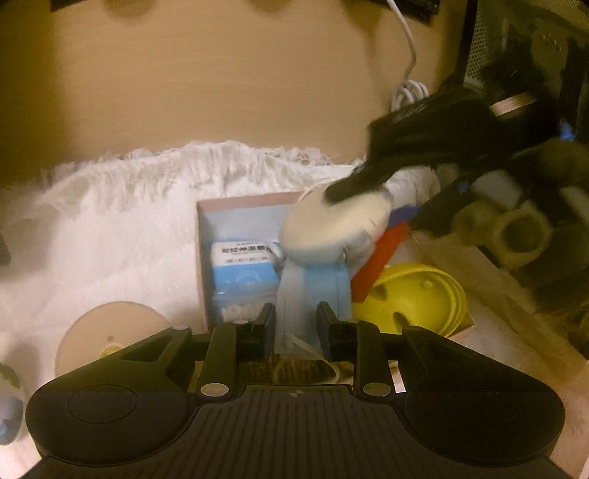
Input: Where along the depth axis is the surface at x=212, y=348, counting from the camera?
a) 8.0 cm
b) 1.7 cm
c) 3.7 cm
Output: a)
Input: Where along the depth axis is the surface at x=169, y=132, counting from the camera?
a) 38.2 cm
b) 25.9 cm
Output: b)
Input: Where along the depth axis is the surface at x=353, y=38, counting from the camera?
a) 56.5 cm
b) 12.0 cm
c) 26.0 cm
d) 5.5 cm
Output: c)
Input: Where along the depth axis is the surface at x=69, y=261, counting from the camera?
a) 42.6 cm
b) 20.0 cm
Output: b)
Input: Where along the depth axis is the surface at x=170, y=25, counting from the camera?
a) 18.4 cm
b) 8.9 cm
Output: a)
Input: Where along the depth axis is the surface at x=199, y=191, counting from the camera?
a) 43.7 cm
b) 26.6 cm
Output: b)
